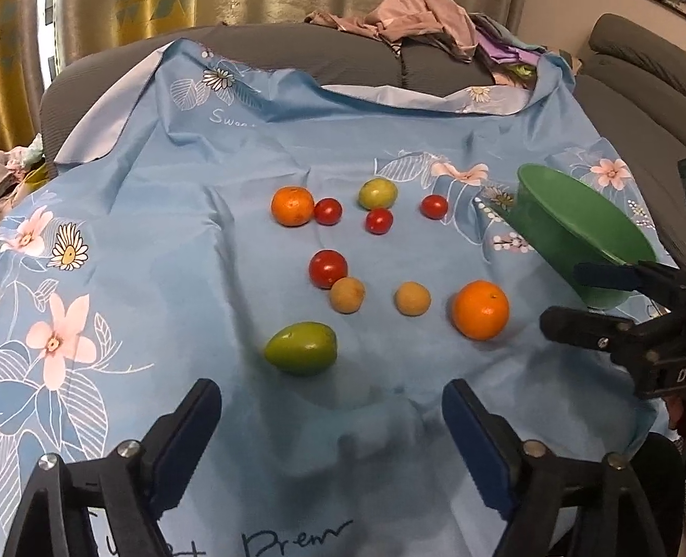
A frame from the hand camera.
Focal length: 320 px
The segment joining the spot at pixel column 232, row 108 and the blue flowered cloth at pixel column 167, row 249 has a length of 382 millimeters.
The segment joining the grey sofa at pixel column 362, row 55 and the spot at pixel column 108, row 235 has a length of 587 millimeters.
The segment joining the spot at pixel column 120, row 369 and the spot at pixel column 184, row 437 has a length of 149 millimeters.
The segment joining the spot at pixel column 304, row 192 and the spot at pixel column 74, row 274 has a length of 237 millimeters.
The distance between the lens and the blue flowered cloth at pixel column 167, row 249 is 240 millimeters.
